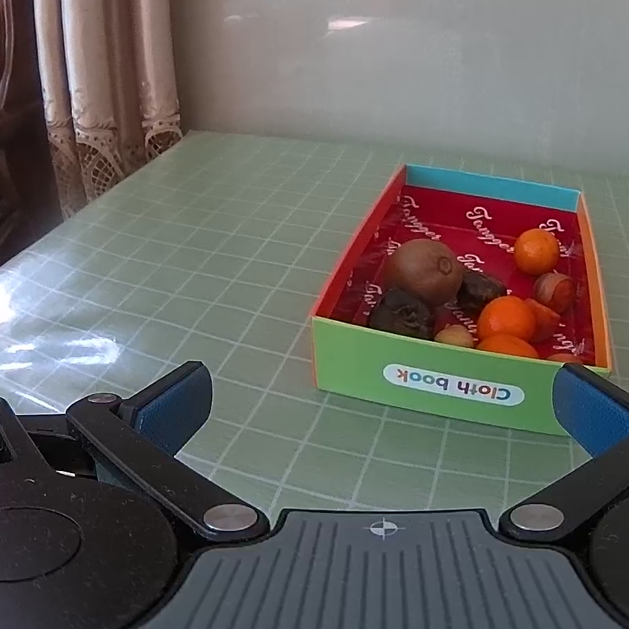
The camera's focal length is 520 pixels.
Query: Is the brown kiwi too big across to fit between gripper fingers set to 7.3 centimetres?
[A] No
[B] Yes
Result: [A] No
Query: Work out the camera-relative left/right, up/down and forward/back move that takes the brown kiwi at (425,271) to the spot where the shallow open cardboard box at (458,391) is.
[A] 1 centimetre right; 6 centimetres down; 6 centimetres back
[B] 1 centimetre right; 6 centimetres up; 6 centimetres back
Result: [A] 1 centimetre right; 6 centimetres down; 6 centimetres back
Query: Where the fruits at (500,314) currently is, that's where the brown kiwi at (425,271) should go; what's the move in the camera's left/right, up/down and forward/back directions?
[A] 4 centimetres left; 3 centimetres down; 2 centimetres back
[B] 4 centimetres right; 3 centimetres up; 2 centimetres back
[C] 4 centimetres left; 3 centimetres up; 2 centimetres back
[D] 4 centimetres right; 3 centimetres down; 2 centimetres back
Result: [D] 4 centimetres right; 3 centimetres down; 2 centimetres back
